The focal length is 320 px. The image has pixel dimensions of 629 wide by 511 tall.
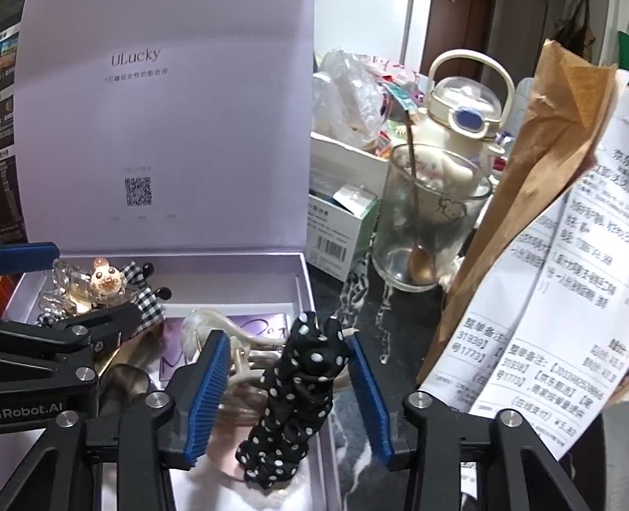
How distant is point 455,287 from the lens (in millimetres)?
237

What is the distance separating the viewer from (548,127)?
118mm

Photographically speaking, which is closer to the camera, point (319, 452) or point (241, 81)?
point (319, 452)

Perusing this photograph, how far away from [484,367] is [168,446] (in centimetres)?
14.6

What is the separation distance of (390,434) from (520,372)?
10.5 cm

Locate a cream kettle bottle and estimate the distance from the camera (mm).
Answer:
(465, 124), 253 mm

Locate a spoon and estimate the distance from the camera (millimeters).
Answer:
(422, 267), 258 millimeters

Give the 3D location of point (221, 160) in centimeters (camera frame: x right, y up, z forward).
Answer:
(-5.6, 5.8, 18.1)

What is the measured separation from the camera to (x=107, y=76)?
14.5 cm

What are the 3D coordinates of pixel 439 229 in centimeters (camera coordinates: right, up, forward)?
(9.5, 1.9, 22.6)

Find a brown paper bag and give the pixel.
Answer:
[519,199]

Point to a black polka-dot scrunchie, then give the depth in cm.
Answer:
[296, 396], 11.1 cm

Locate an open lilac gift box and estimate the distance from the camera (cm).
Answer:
(38, 284), 18.2 cm

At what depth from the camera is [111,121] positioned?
0.515ft

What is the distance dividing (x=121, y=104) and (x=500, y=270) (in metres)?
0.23

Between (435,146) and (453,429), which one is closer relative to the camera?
(453,429)

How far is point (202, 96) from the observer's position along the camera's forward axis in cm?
16.3

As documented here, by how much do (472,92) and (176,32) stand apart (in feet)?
0.88

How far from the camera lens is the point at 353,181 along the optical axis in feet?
0.81

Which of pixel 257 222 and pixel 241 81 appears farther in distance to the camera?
pixel 257 222

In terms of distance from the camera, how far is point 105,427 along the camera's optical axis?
6.2 cm

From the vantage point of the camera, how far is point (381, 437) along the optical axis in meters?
0.07
